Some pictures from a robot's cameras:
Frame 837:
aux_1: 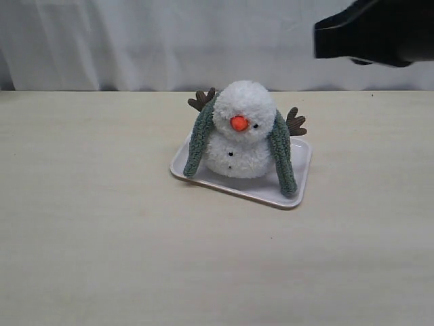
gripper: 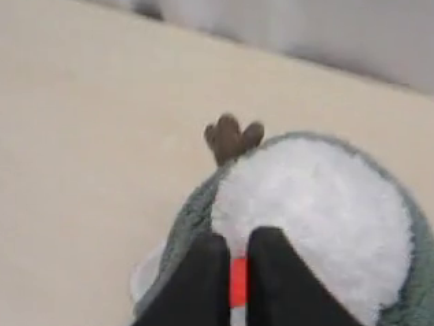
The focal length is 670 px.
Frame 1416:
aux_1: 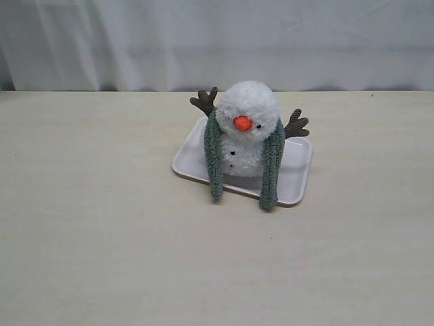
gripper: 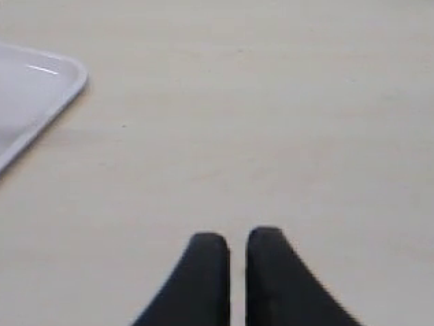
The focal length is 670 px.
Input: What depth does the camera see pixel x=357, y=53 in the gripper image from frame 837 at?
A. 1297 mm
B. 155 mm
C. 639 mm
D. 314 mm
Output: C
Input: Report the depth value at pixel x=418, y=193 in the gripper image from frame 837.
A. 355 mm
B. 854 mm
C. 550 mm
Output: C
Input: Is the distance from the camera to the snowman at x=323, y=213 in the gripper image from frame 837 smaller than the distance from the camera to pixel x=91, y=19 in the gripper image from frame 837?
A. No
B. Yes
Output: B
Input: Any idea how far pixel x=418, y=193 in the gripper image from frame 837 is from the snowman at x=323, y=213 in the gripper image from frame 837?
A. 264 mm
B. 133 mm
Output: A
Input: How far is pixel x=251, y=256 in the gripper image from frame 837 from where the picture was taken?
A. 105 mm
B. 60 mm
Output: A
